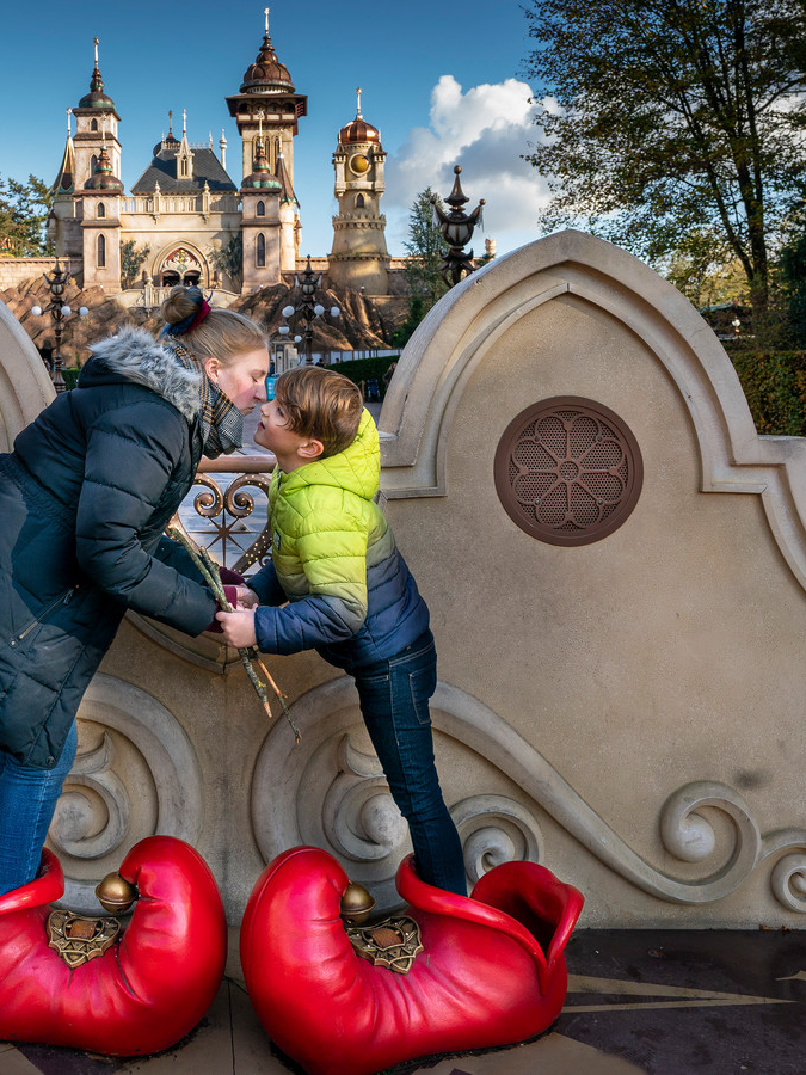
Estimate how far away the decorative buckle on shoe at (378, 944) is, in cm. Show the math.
Edge pixels: (351, 944), (422, 944)
Actual span parallel to the image plane ≈ 16.2 cm
Apparent span = 422 - 351 = 71 px
Focal length ≈ 1090 px
Depth = focal length · actual span / apparent span = 1090 · 16.2 / 71 = 248.7 cm
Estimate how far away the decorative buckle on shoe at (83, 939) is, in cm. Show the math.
Edge pixels: (46, 930), (121, 930)
Actual span parallel to the image plane ≈ 17.1 cm
Apparent span = 121 - 46 = 75 px
Depth = focal length · actual span / apparent span = 1090 · 17.1 / 75 = 248.5 cm
